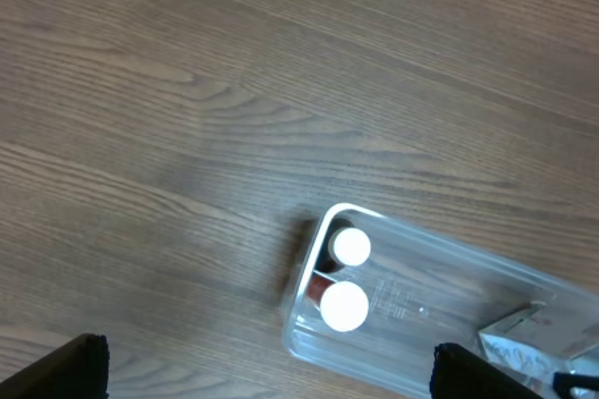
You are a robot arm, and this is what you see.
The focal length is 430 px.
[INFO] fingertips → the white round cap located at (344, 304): 21.4cm.
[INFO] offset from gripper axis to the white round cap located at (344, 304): 5.2cm right, 12.0cm down.
